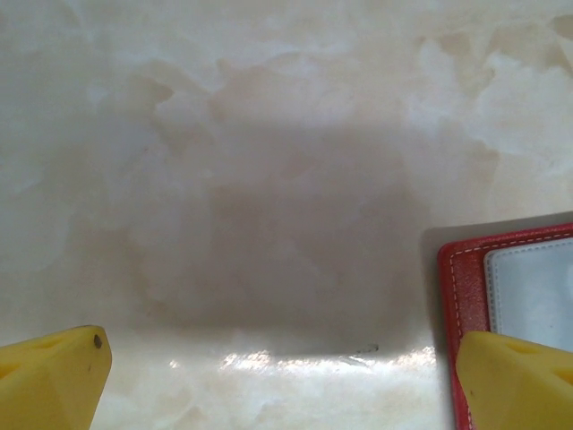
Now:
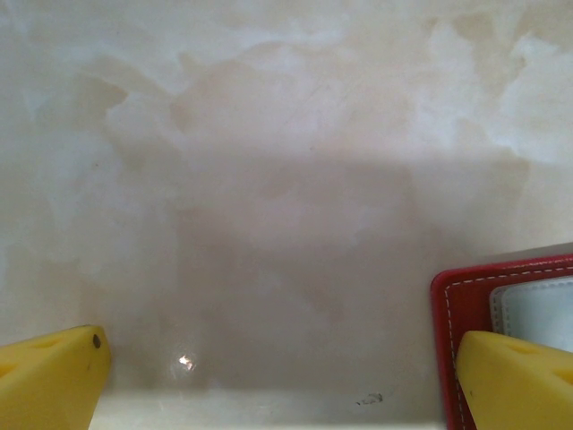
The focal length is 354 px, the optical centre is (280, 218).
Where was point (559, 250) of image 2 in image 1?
[522, 225]
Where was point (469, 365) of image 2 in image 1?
on the gripper
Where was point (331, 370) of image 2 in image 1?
[337, 323]
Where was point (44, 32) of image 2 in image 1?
[107, 41]
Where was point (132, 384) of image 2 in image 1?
[170, 335]
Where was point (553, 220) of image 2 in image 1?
[518, 201]
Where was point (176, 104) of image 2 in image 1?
[214, 101]
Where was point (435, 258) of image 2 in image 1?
[423, 230]
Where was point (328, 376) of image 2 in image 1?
[334, 329]
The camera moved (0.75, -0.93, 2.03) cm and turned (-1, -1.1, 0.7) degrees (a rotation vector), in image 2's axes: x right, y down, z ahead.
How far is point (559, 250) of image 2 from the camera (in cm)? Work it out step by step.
In image 1: (522, 225)
Lens distortion: small
Corrected for the turn = (522, 225) rotated by (1, 1.1, -0.7) degrees = (532, 216)
Disparity in y = 216 - 250 = -34 px
Pixels from centre = 216 - 218 = -2 px
Depth = (focal length * move down - pixels from centre * move ahead) / disparity = (354 * (-0.93) - (-2) * 2.03) / (-34) = (-329.22 - (-4.06)) / (-34) = -325.16 / (-34) = 9.6 cm
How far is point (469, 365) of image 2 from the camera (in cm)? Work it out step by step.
In image 1: it moves with the camera, so can't triangulate
Estimated depth: about 8.9 cm
